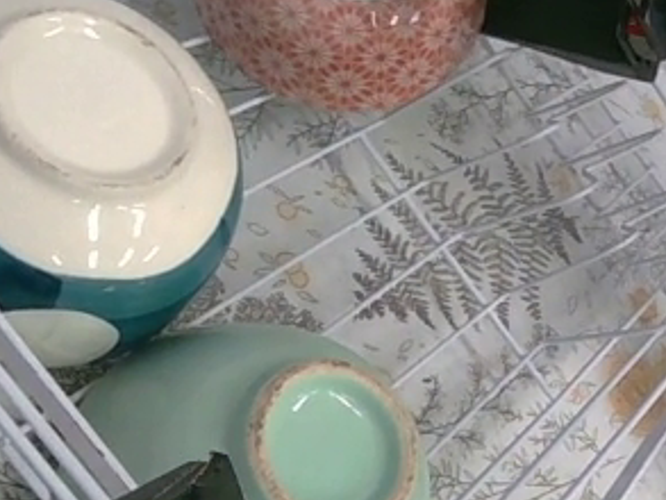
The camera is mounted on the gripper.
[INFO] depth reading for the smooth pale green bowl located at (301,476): 27.1 cm
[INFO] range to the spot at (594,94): 56.3 cm
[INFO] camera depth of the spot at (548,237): 49.4 cm
